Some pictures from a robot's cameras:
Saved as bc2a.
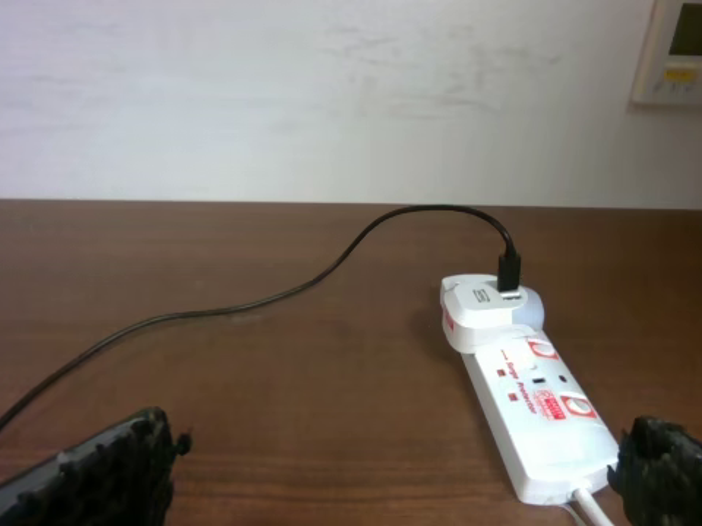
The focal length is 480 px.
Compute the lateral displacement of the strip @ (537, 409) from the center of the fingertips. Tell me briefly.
Looks like 8.2 cm right.
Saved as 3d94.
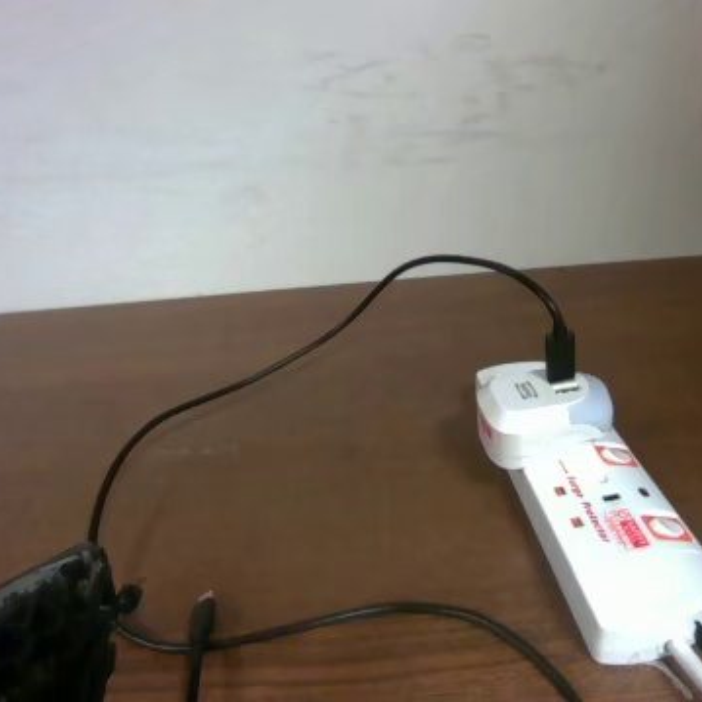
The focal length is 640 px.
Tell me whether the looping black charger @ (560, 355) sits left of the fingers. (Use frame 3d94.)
no
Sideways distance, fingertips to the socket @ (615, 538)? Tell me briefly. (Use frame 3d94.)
Best guess: 8.7 cm right.
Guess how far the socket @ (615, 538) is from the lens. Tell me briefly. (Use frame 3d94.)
Approximately 29.0 cm.
